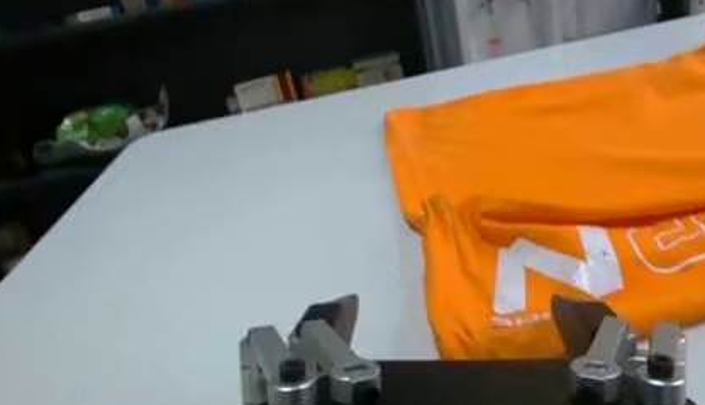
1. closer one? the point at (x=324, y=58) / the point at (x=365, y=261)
point at (x=365, y=261)
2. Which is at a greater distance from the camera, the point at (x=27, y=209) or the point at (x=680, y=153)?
point at (x=27, y=209)
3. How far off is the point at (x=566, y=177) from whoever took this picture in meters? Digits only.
0.33
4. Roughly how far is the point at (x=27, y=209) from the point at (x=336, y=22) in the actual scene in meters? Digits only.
1.21
